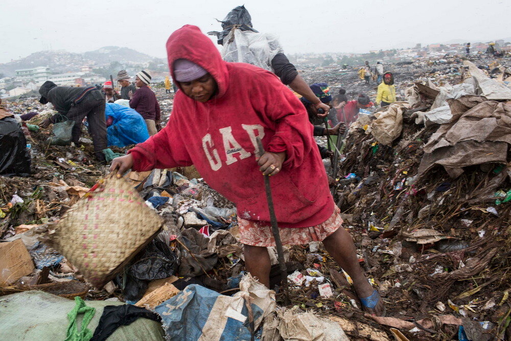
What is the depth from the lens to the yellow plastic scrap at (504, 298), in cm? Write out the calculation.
Edge pixels: (508, 288), (501, 305)
Real span across the line of sight: about 10.7 cm
Span in pixels = sqrt((508 - 501)^2 + (305 - 288)^2) = 18 px
Focal length: about 320 px
Distance from the camera = focal length * real span / span in pixels = 320 * 10.7 / 18 = 190.2 cm
